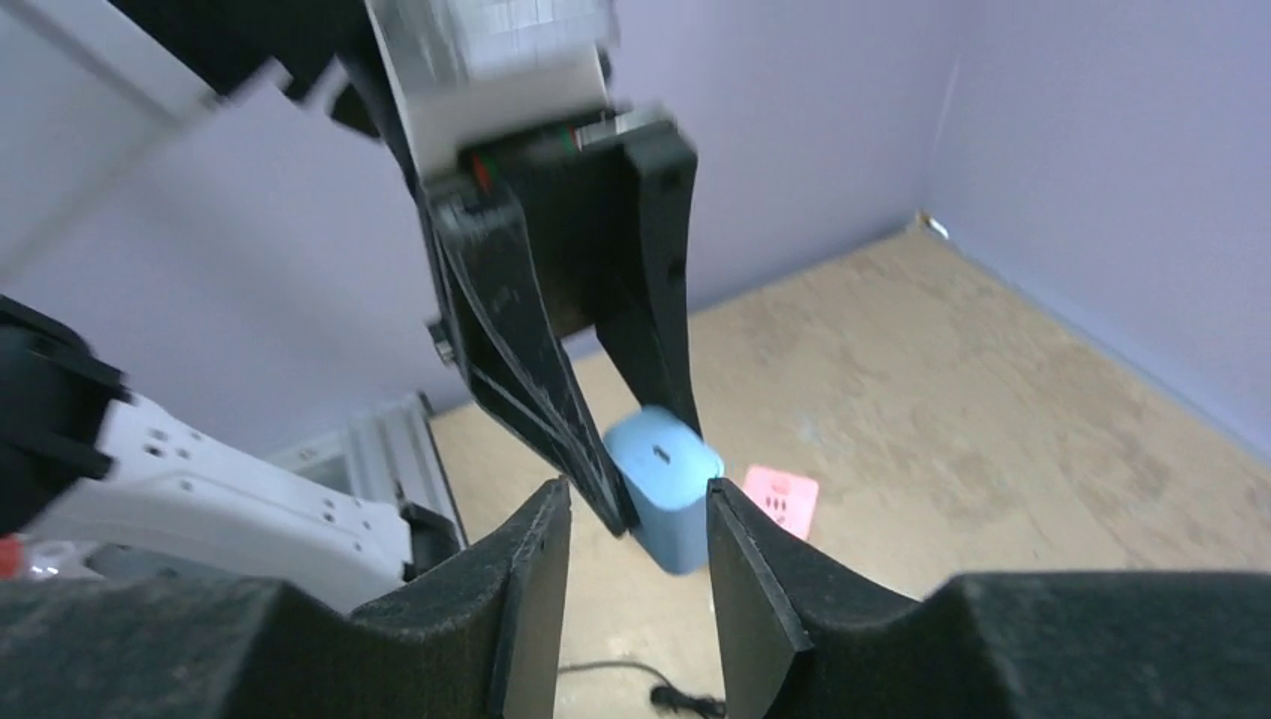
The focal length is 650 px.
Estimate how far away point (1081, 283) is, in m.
0.760
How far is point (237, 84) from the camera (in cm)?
20.2
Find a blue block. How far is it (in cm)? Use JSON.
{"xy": [669, 463], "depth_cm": 21.7}
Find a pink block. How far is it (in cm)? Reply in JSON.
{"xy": [783, 493], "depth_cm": 53.2}
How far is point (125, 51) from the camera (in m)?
0.189
